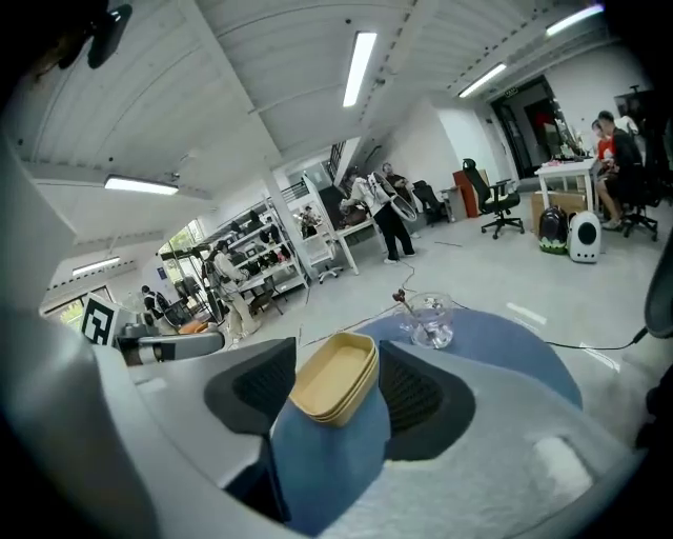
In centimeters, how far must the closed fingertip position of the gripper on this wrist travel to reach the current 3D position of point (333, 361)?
26.6

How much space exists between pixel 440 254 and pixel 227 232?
4000mm

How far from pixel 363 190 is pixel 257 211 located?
203.7cm

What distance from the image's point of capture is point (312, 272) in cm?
344.8

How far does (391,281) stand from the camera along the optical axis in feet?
6.45

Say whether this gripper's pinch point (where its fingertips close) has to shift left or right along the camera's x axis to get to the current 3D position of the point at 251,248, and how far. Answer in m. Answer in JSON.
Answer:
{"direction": "left", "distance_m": 1.710}

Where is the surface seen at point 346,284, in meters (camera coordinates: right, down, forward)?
(0.146, 0.317, 2.494)

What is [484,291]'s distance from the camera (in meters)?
1.05

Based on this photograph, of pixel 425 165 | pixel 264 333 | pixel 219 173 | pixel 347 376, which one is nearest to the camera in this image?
pixel 347 376

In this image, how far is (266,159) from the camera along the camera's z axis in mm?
2978

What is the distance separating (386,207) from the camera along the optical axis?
2.21m

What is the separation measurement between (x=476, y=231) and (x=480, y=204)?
0.51 m

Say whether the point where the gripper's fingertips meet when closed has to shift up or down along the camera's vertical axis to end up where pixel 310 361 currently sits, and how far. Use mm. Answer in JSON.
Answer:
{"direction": "down", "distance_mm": 145}

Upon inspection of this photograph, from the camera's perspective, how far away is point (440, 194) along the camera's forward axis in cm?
306.3

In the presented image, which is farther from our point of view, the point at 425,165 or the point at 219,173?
the point at 425,165

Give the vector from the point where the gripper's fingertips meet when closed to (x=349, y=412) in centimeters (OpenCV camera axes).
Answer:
(2.7, 18.4, 9.5)

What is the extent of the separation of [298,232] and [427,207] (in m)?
3.01

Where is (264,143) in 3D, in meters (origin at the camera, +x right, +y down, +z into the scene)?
(-1.350, -2.244, 2.391)

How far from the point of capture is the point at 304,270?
3.48m

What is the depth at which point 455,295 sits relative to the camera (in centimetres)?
119.7

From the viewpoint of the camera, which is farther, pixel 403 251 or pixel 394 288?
pixel 403 251

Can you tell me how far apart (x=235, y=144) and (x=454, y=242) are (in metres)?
3.86

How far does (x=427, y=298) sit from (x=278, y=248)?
3.04m

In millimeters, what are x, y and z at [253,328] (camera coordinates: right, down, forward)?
(-1292, 999, 2215)

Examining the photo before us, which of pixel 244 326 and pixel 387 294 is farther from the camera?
pixel 244 326

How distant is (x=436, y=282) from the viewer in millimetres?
1493

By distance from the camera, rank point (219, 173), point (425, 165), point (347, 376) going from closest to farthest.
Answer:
point (347, 376) → point (219, 173) → point (425, 165)
